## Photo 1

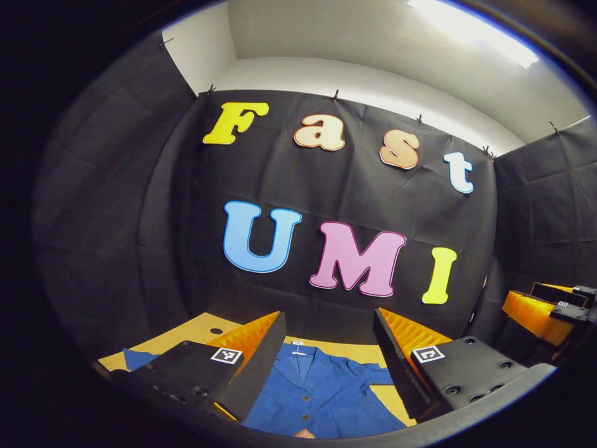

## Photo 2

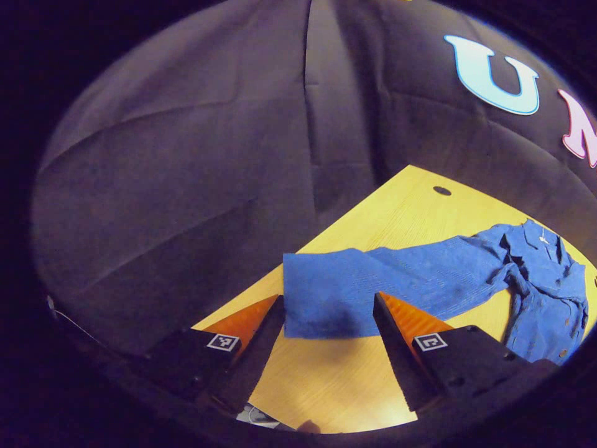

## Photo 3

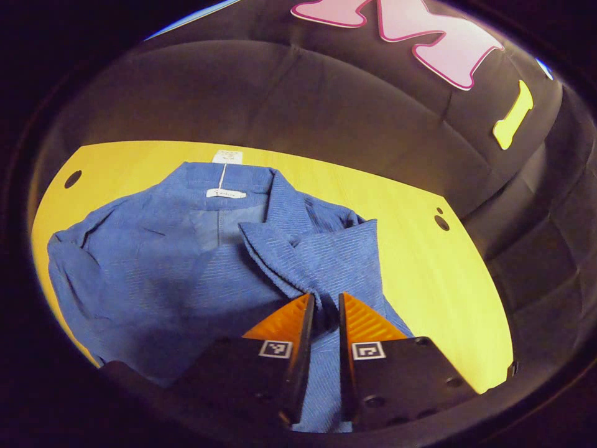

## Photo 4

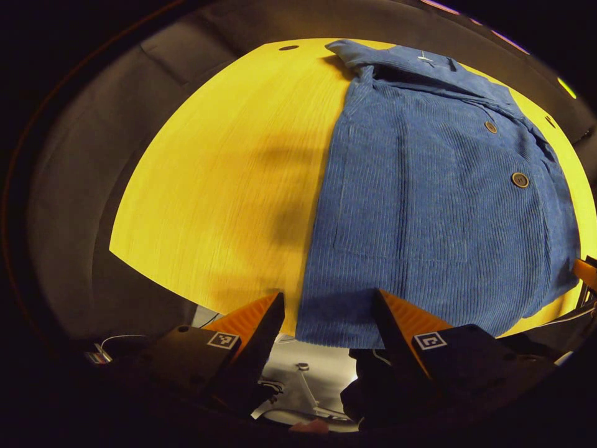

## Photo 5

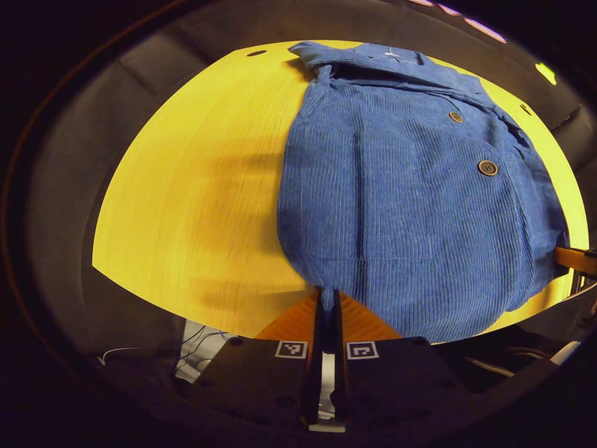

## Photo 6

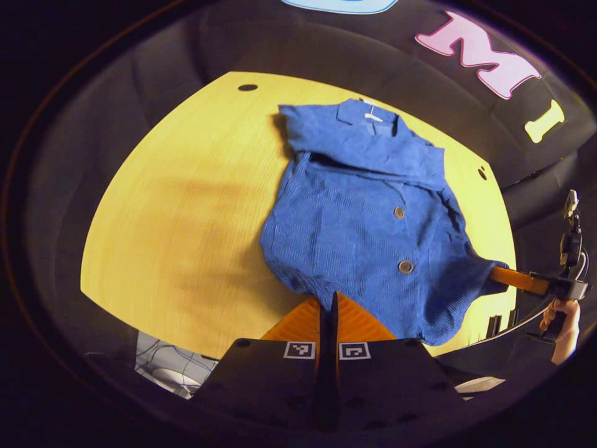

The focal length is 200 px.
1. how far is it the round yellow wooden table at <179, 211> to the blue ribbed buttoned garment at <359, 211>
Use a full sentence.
The 3D distance between the round yellow wooden table at <179, 211> and the blue ribbed buttoned garment at <359, 211> comes to 287 mm.
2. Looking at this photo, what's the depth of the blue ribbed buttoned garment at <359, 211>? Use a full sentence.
The photo places the blue ribbed buttoned garment at <359, 211> at a depth of 306 mm.
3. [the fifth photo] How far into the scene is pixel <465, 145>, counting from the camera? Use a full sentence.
The distance between the lens and pixel <465, 145> is 134 mm.
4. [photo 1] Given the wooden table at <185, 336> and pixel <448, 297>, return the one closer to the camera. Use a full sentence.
Between the wooden table at <185, 336> and pixel <448, 297>, the one closer to the camera is the wooden table at <185, 336>.
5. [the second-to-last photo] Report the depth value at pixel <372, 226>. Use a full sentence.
Along the camera's viewing axis, pixel <372, 226> is 139 mm out.
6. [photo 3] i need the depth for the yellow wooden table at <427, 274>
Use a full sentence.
The range from the camera to the yellow wooden table at <427, 274> is 272 mm.
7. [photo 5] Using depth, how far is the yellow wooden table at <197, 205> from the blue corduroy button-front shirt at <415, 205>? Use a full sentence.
Going straight from the yellow wooden table at <197, 205> to the blue corduroy button-front shirt at <415, 205> covers 201 mm.
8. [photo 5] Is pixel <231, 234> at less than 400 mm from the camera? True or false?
True
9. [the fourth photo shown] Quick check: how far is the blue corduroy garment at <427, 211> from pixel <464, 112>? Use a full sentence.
As the crow flies, the blue corduroy garment at <427, 211> to pixel <464, 112> is 189 mm.
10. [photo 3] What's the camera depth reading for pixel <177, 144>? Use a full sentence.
The photo places pixel <177, 144> at a depth of 304 mm.
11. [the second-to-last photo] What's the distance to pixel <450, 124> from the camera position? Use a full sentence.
The camera sees pixel <450, 124> at a depth of 153 mm.
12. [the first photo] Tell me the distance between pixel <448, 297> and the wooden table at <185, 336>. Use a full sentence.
A string stretched from pixel <448, 297> to the wooden table at <185, 336> would measure 1175 mm.
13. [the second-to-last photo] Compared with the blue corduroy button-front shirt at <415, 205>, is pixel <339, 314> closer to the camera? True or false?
True
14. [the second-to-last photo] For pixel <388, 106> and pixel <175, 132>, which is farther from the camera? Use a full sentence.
Of pixel <388, 106> and pixel <175, 132>, the more remote from the camera is pixel <175, 132>.
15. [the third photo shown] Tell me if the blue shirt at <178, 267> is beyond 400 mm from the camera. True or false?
False
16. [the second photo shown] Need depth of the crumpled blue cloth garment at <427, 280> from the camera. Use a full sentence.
The crumpled blue cloth garment at <427, 280> has a depth from the camera of 209 mm.
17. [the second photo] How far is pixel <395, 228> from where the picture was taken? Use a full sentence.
The z-distance from the camera to pixel <395, 228> is 313 mm.
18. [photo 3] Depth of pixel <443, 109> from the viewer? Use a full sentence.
From the lens, pixel <443, 109> is about 242 mm away.
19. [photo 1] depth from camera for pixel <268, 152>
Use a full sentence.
By my estimate, pixel <268, 152> is 857 mm from the camera.
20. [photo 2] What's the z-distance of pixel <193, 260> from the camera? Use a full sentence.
The depth of pixel <193, 260> is 536 mm.
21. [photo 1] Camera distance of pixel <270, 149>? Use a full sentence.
Relative to the camera, pixel <270, 149> sits at a depth of 857 mm.
